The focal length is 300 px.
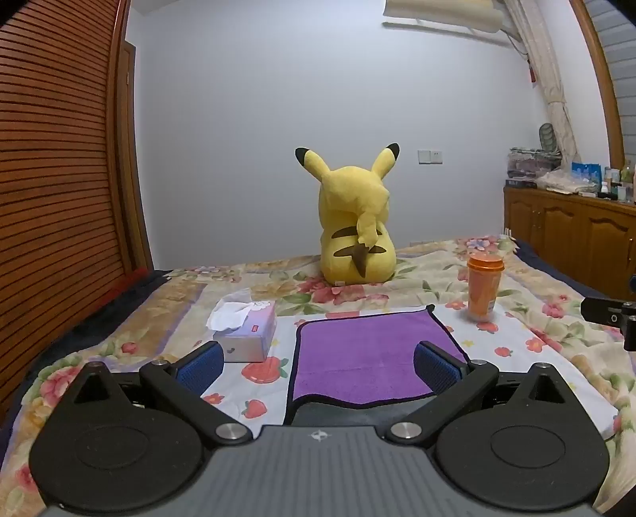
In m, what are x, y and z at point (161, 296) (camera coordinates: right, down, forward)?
(-0.483, 0.062, 0.798)

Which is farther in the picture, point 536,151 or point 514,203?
point 514,203

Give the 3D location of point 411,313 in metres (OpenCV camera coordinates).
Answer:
(0.197, 0.082, 0.629)

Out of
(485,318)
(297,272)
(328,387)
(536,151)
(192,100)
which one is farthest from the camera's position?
(192,100)

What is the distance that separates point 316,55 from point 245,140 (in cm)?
73.4

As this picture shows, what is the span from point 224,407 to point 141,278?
0.706 metres

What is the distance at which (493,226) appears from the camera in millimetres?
1867

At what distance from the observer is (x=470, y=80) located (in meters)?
1.548

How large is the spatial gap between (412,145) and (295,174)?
2.557 feet

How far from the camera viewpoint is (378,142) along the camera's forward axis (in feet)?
5.603

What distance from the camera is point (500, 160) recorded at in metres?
1.714

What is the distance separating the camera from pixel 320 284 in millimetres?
918

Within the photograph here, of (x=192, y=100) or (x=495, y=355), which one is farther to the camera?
(x=192, y=100)

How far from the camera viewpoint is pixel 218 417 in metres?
0.067

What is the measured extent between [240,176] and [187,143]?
0.442 metres

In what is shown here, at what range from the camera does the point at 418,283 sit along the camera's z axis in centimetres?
84.0

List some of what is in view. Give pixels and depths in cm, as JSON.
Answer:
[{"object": "bed", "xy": [537, 318], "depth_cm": 55.0}, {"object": "purple towel", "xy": [358, 354], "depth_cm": 49.4}]

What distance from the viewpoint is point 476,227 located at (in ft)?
6.150
